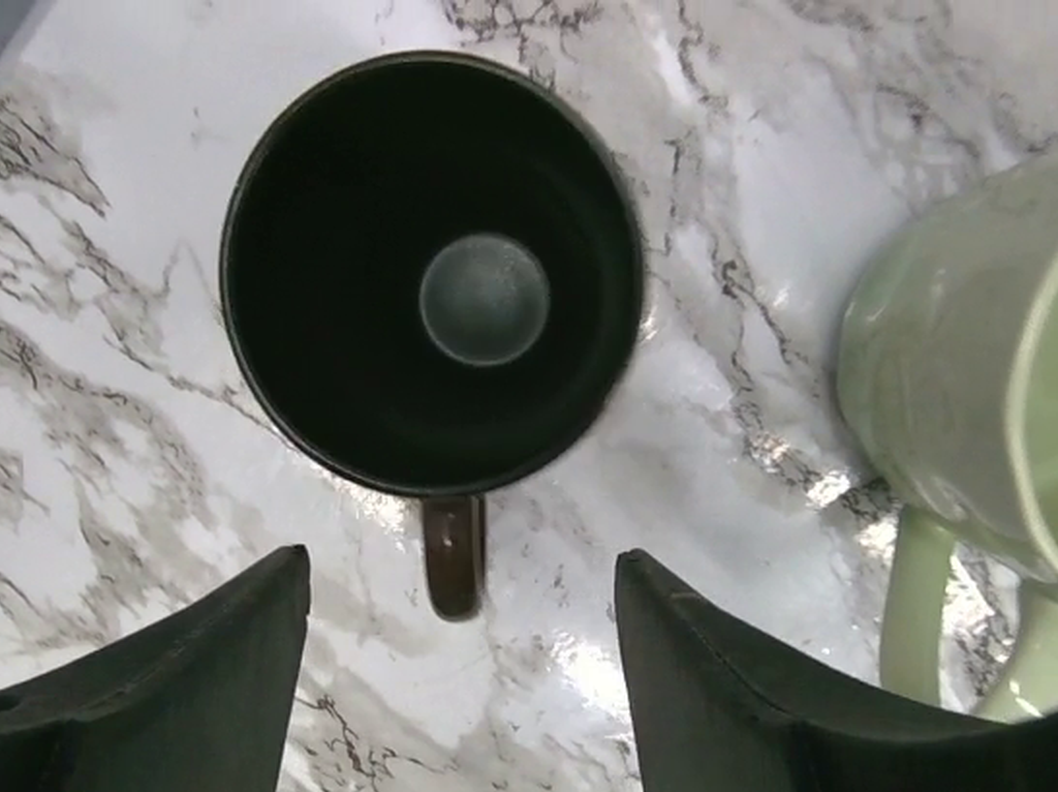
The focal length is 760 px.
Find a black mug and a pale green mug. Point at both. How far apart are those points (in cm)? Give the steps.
Black mug: pixel (435, 250), depth ≈ 19.1 cm
Pale green mug: pixel (973, 366), depth ≈ 12.1 cm
Difference in the image plane ≈ 10.0 cm
Depth difference = 19.1 - 12.1 = 7.0 cm
Total distance = √(difference in the image plane² + depth difference²) = √(10.0² + 7.0²) = 12.2 cm
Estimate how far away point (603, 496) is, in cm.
20.9
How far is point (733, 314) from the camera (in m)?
0.196
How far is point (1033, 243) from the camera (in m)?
0.114
